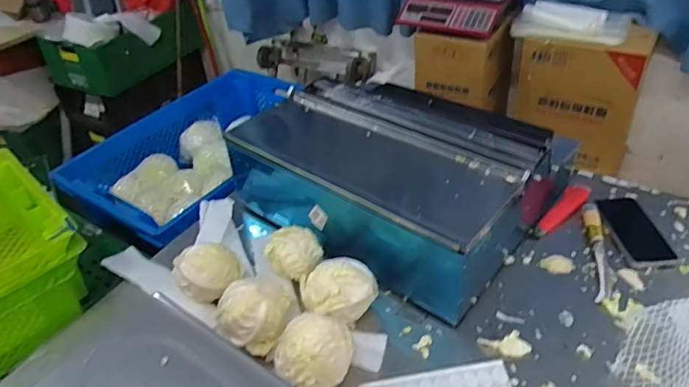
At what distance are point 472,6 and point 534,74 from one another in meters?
0.264

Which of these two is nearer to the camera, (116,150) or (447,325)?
(447,325)

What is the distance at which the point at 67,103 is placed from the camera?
77.69 inches

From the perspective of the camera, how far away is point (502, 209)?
72.4 centimetres

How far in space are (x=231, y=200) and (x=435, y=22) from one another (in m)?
0.876

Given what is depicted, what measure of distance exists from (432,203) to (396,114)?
0.265m

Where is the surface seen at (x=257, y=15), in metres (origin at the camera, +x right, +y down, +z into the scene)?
(-0.317, -0.651, 1.895)

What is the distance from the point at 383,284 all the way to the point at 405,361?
14.4 centimetres

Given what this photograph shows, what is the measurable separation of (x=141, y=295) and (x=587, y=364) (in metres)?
0.639

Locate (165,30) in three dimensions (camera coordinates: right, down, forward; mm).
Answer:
(-714, -652, 2081)

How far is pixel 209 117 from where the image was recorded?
4.308ft

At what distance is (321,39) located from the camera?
2064 millimetres

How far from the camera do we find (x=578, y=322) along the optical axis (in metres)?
0.745

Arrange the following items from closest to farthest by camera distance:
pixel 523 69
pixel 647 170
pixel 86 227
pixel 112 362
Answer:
pixel 112 362 < pixel 86 227 < pixel 523 69 < pixel 647 170

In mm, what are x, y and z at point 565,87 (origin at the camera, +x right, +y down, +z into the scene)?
(633, -303, 1481)

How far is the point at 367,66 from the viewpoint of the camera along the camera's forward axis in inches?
74.65

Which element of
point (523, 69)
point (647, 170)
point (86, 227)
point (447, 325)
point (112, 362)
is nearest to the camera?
point (112, 362)

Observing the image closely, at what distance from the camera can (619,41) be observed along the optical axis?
4.626 ft

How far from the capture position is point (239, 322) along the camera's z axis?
0.683 m

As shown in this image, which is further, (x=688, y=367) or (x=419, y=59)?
(x=419, y=59)

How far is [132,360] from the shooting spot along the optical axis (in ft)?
1.996

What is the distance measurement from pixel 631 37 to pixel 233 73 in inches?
42.49

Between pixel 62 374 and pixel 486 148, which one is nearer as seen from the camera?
pixel 62 374
